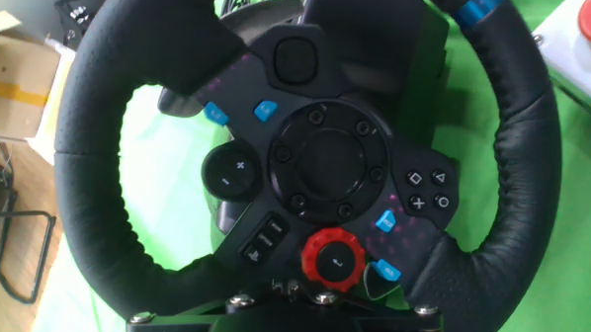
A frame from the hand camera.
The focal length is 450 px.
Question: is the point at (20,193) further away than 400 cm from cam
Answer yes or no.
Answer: No.

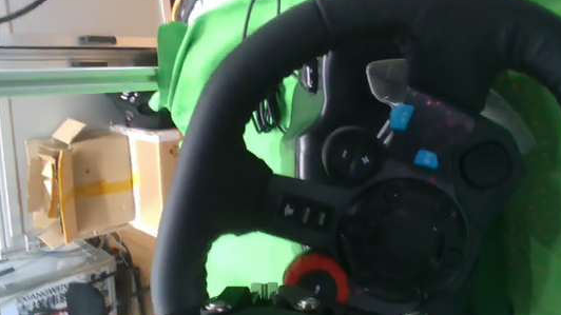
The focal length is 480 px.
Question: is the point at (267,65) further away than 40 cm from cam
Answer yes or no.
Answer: No.

